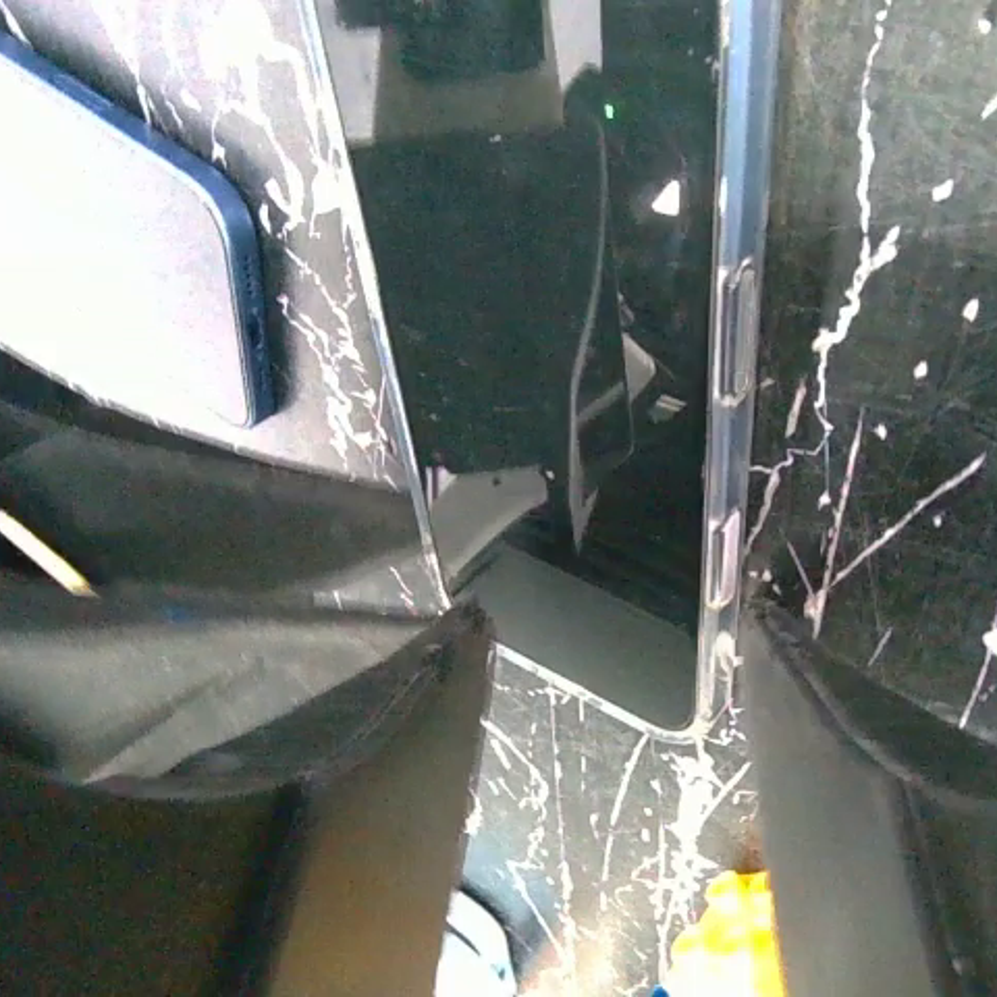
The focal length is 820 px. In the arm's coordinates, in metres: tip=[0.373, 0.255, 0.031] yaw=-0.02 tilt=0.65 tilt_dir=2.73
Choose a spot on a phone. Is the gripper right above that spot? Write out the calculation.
Phone: at (106, 248)
Spot straight below the gripper: (646, 582)
Error right in the image ≈ -0.166 m
Error up in the image ≈ 0.034 m
Image right, in the arm's axes = (cos(yaw), sin(yaw)) = (cos(-0.02), sin(-0.02)) = (1.000, -0.020)
Image up, in the arm's axes = (-sin(yaw), cos(yaw)) = (0.020, 1.000)
Move = error right · image right + error up · image up = -0.166 · (1.000, -0.020) + 0.034 · (0.020, 1.000) = (-0.165, 0.037) m
Target = tip + move = (0.373, 0.255) + (-0.165, 0.037) = (0.208, 0.292) m
Length of the move = √((-0.165)² + 0.037²) = 0.169 m
Lined up (within 0.02 m)? 0.169 ≥ 0.02, so no
